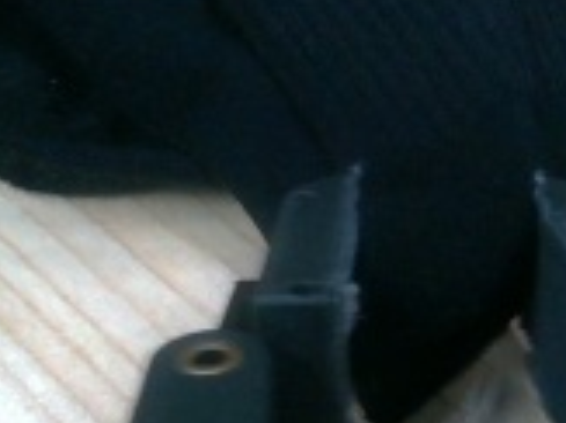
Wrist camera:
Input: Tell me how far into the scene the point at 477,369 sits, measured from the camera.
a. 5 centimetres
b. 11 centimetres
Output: b
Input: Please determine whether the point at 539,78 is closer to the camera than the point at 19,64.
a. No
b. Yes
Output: b
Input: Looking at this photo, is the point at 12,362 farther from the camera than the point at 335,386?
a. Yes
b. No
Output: a
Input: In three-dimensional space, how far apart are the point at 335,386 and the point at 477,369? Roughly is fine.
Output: 4 centimetres
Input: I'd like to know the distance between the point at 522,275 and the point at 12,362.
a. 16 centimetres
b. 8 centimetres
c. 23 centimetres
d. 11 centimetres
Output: b
